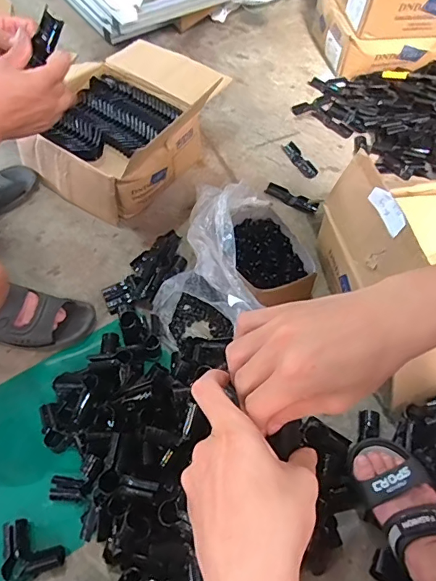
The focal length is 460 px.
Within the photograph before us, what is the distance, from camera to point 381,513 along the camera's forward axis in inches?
25.48

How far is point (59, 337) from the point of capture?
86.6 cm

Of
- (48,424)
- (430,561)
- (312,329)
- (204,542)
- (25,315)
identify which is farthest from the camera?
(25,315)

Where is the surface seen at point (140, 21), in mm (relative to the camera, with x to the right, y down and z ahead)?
(-210, -728, 1244)

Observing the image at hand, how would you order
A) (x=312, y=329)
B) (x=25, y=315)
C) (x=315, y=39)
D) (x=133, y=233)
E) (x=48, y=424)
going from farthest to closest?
(x=315, y=39) > (x=133, y=233) > (x=25, y=315) > (x=48, y=424) > (x=312, y=329)

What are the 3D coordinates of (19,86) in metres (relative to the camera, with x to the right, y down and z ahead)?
(-0.244, -0.252, 0.566)

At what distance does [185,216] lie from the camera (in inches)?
42.37

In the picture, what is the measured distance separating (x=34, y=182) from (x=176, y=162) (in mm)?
339

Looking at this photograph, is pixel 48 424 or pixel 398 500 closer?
pixel 398 500

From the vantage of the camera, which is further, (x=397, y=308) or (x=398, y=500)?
(x=398, y=500)

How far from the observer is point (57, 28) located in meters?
0.657

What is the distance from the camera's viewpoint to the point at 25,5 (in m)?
1.499

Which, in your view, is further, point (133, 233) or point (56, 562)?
point (133, 233)

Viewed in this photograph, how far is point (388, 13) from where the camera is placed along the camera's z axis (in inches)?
46.11

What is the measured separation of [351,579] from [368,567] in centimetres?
3.2

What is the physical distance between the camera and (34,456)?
0.764m

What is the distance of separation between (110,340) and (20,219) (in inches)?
16.24

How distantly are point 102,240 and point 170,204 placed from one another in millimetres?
179

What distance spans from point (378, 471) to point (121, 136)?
2.778 ft

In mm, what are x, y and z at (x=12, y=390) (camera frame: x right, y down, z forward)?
(-370, 179, 826)

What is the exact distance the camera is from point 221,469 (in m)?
0.295

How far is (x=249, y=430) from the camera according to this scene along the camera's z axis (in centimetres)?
30.9

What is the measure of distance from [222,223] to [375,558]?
1.969ft
